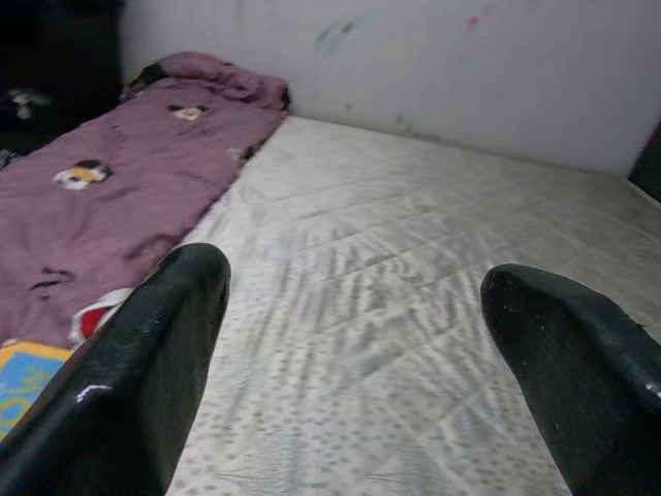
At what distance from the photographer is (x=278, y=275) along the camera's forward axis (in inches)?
27.55

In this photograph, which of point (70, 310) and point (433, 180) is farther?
point (433, 180)

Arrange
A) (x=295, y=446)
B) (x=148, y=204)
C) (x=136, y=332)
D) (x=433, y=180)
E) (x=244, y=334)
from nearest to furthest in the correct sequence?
(x=136, y=332) → (x=295, y=446) → (x=244, y=334) → (x=148, y=204) → (x=433, y=180)

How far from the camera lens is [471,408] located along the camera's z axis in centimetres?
53.4

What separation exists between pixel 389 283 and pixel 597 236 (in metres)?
0.65

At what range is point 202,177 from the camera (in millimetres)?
902

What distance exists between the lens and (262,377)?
1.724 ft

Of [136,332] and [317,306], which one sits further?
[317,306]

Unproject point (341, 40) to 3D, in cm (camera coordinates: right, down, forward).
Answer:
(3.3, -66.9, 133.5)

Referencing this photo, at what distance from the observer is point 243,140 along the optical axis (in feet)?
3.58

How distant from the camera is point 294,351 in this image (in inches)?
22.34

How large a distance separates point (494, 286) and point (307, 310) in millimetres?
552

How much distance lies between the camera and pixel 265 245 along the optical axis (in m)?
0.77

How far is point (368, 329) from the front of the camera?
0.63 m

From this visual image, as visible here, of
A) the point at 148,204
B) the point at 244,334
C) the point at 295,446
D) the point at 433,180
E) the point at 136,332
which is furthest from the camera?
the point at 433,180

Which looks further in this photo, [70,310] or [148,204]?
[148,204]

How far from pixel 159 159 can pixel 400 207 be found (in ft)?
1.82

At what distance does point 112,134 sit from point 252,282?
603mm

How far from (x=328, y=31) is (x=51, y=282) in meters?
1.12

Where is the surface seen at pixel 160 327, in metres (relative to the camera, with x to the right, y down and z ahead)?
(-0.027, 0.012, 0.066)

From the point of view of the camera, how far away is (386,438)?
0.48 meters

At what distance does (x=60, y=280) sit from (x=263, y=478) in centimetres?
38.9

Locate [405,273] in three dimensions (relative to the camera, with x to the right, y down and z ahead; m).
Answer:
(0.135, 0.043, 0.764)
